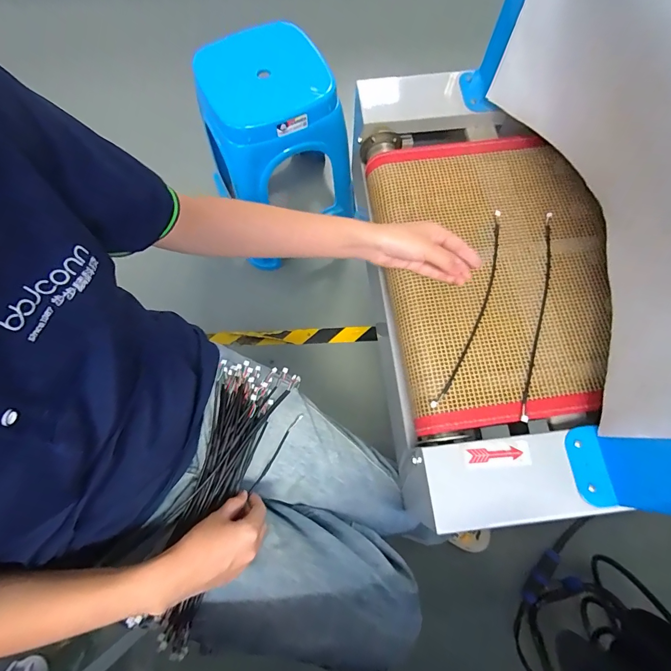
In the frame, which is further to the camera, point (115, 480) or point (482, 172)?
point (482, 172)

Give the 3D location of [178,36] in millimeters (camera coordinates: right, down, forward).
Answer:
(-711, -1350, 1709)

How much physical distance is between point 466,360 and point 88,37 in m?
2.234

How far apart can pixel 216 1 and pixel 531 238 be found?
6.226 ft

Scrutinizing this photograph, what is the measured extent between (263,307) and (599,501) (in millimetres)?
930

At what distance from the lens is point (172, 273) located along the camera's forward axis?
1.125 m

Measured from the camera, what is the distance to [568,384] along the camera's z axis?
43.8 cm

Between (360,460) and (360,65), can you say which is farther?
(360,65)

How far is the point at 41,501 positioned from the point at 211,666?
1.963 ft

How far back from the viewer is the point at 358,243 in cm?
41.7

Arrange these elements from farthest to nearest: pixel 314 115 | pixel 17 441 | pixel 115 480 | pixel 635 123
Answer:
pixel 314 115 → pixel 635 123 → pixel 115 480 → pixel 17 441

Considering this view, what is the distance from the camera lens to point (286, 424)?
19.74 inches

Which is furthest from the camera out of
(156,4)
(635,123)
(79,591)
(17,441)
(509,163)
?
(156,4)

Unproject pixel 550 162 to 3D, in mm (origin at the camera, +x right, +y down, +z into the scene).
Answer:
(289, -232, 507)

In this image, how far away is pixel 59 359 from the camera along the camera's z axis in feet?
0.963

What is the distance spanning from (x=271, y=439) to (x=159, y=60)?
204.3cm

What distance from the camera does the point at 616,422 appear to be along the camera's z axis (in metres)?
0.376

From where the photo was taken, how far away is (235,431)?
1.510 feet

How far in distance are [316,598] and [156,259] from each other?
1.008 meters

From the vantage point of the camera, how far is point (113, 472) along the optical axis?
0.364m

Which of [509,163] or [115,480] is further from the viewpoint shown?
[509,163]

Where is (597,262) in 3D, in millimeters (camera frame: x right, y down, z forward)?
(334, -93, 482)

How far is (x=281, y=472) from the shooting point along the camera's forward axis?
0.488 m
